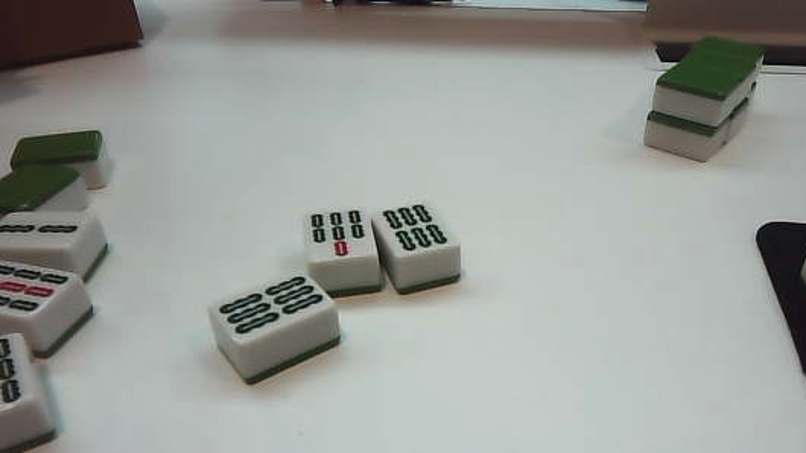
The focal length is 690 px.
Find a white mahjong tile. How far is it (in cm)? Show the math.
Pixel: (274, 326)
Edge pixels: (221, 348), (330, 299)
Span in pixels = sqrt((330 - 221)**2 + (348 - 299)**2) = 120 px
Physical span ~ 4.8 cm
Distance = focal length * physical span / span in pixels = 690 * 4.8 / 120 = 27.6 cm
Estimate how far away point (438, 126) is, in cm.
48.1
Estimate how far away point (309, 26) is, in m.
0.644
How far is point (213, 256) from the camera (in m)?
0.356
